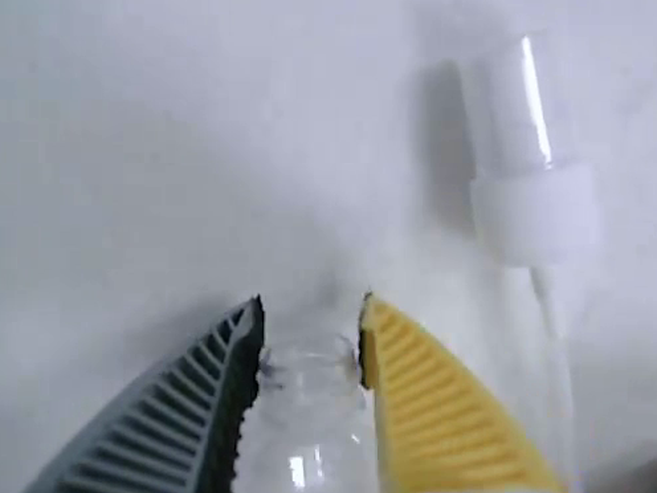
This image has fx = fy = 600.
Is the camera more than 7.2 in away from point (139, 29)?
nope

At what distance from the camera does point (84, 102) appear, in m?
approx. 0.137 m

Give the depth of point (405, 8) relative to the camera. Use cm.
approx. 13.6 cm

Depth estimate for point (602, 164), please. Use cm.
approx. 14.3 cm

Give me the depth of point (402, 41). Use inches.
approx. 5.4 in

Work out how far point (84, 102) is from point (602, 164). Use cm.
approx. 12.3 cm

